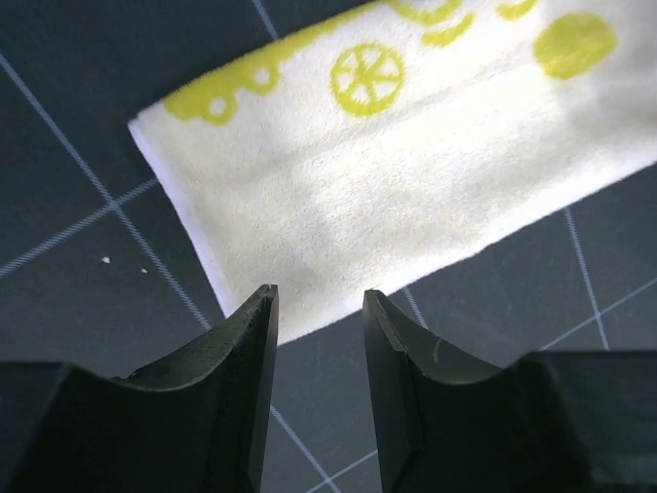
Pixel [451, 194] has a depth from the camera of 8 in.
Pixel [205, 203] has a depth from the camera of 7 in.
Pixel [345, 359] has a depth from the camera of 10 in.
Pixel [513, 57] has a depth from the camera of 7 in.
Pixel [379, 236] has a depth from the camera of 8 in.
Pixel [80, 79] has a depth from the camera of 7 in.
